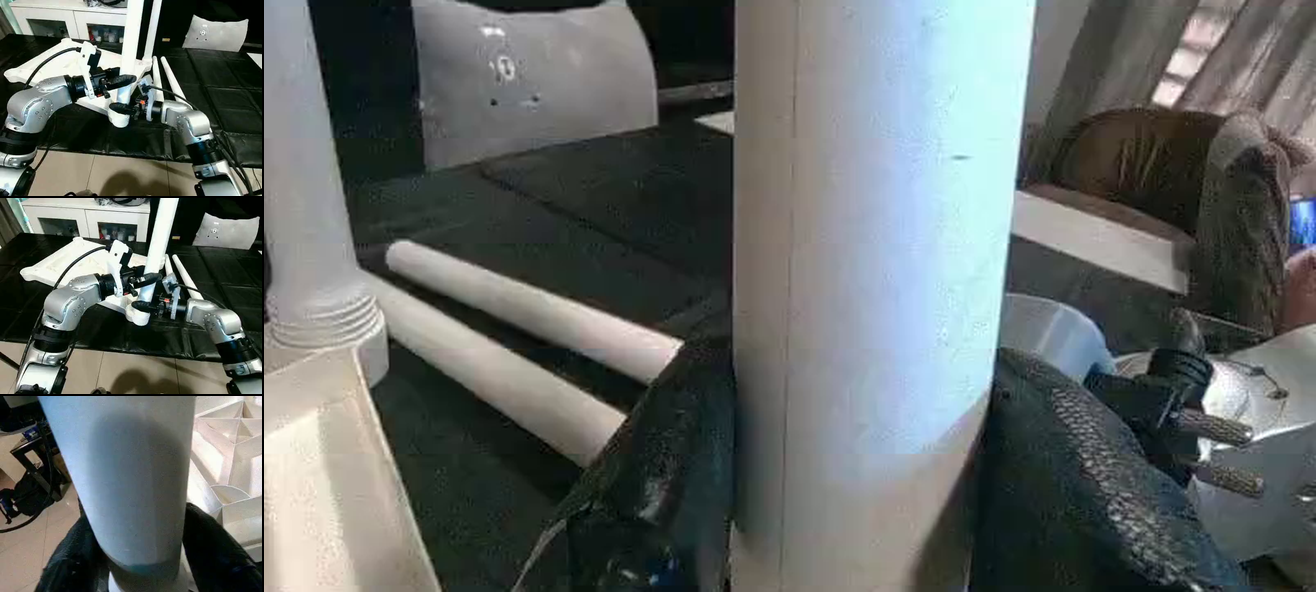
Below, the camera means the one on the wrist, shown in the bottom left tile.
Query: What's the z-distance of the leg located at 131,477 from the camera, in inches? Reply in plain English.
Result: The z-distance from the camera to the leg located at 131,477 is 2.0 inches.
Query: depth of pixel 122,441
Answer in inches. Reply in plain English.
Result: Pixel 122,441 has a depth from the camera of 1.8 inches.
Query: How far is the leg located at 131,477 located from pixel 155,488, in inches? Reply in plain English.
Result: Straight-line distance, the leg located at 131,477 to pixel 155,488: 0.4 inches.
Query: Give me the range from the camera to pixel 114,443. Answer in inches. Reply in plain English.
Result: Seen from the camera, pixel 114,443 lies at a depth of 1.8 inches.
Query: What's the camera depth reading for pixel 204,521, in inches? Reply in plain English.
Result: Relative to the camera, pixel 204,521 sits at a depth of 3.0 inches.
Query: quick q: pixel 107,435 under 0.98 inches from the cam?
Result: No
